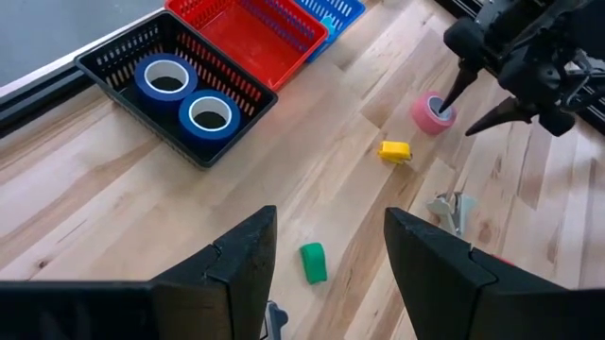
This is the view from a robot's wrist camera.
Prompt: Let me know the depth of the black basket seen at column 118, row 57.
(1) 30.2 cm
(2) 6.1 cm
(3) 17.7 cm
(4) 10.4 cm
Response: (1)

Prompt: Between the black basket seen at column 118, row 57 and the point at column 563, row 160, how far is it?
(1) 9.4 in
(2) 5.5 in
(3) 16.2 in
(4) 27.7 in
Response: (4)

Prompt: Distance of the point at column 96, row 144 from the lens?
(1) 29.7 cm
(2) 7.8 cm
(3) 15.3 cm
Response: (1)

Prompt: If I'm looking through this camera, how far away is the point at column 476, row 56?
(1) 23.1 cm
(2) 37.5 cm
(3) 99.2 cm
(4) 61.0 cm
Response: (2)

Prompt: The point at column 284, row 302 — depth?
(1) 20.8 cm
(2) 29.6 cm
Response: (2)

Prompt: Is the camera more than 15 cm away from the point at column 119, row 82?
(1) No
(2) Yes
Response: (2)

